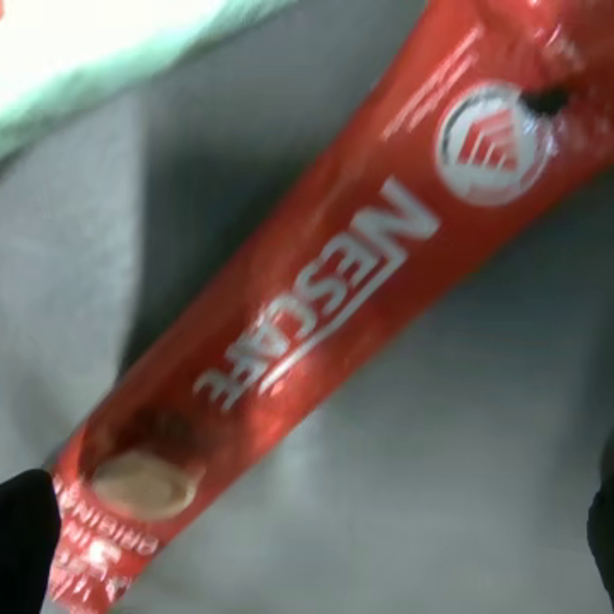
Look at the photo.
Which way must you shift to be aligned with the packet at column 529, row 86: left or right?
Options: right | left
right
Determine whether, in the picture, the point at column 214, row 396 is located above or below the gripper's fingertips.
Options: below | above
above
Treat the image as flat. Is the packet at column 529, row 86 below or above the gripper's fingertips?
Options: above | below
above
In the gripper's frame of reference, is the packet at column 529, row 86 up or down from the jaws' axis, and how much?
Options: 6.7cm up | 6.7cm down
6.7cm up
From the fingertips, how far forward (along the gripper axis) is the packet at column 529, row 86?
0.5cm
